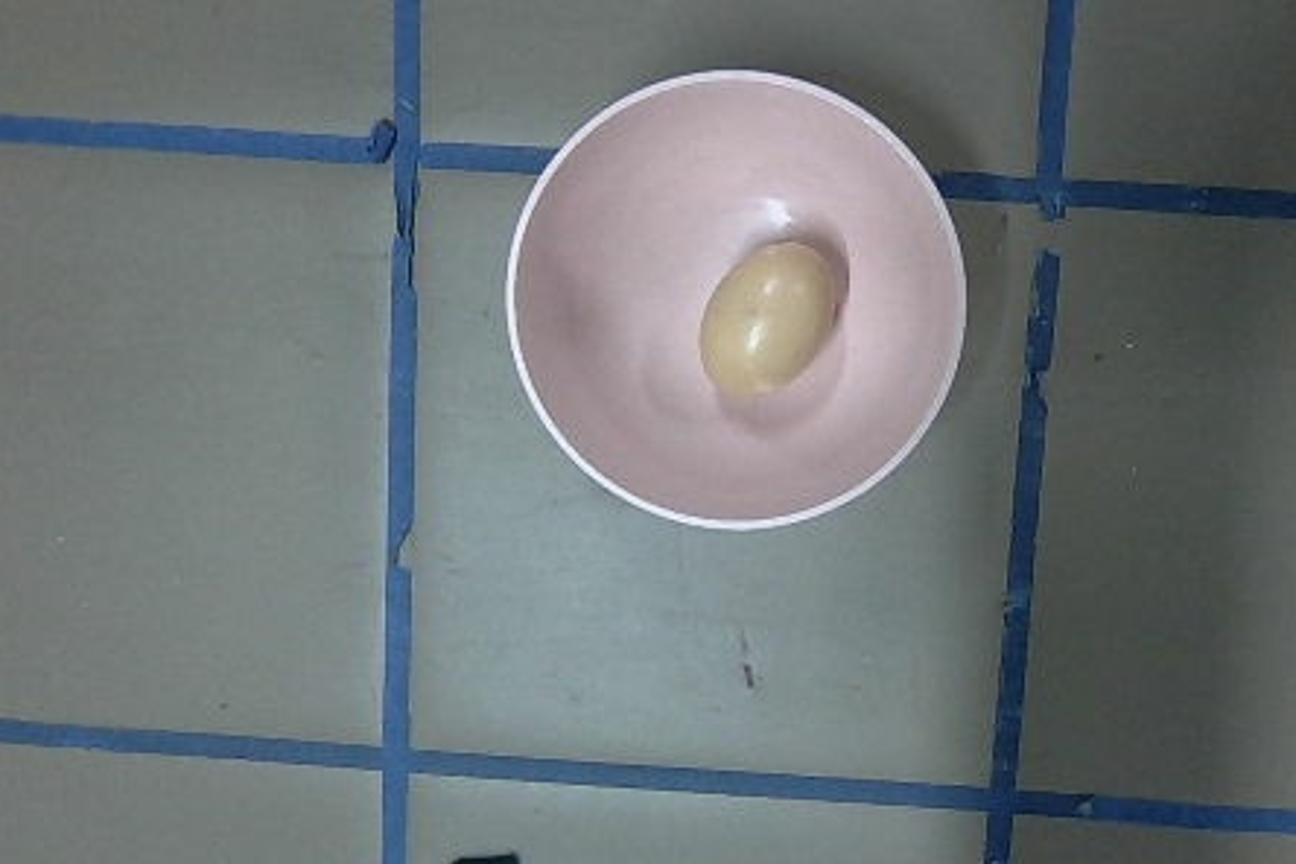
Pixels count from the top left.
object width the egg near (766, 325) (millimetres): 57
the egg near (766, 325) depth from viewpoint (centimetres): 46
